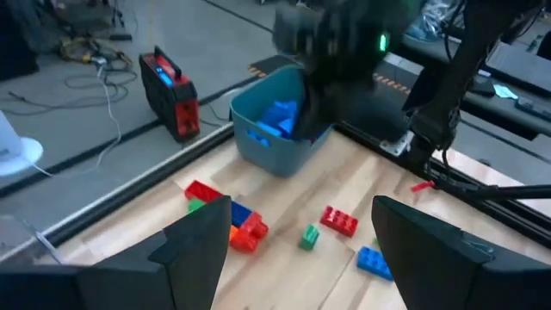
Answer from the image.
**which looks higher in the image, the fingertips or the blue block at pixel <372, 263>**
The fingertips are higher in the image.

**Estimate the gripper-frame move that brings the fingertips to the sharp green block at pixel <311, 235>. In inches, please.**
Shift 1.7 inches right, 8.9 inches down and 11.7 inches forward.

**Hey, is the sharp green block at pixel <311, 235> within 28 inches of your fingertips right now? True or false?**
true

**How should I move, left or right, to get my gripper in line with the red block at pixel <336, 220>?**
Easy: right.

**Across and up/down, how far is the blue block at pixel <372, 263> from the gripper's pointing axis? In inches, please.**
In the gripper's frame, pointing the fingers straight at the blue block at pixel <372, 263> calls for a shift of 5.7 inches right and 10.4 inches down.

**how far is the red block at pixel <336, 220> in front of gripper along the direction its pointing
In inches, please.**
13.5 inches ahead.

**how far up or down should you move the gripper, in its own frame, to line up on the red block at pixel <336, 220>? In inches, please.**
The up/down move of the end effector in its own frame that lines it up with the red block at pixel <336, 220> is 8.9 inches down.

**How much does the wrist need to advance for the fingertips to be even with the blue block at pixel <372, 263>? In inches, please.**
Roughly 10.8 inches.

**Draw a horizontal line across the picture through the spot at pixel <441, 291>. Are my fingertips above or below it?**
The fingertips appear above the spot at pixel <441, 291> in the picture.

